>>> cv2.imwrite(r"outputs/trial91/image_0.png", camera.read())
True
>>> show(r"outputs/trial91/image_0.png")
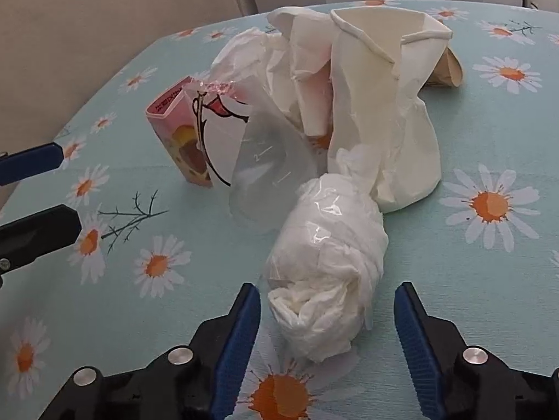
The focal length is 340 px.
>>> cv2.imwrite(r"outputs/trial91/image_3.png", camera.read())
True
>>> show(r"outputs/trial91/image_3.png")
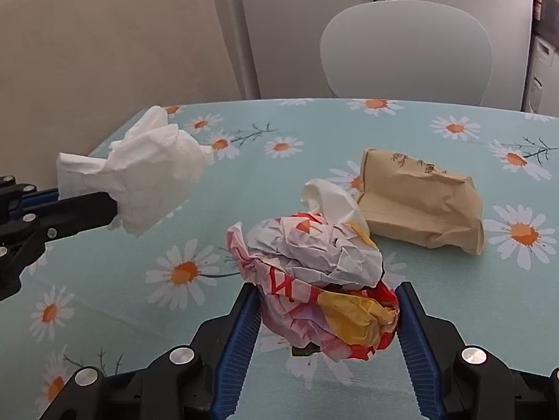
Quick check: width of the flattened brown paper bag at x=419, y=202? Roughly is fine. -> roughly 5 cm
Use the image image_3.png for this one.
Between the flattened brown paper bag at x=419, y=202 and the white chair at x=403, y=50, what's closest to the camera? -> the flattened brown paper bag
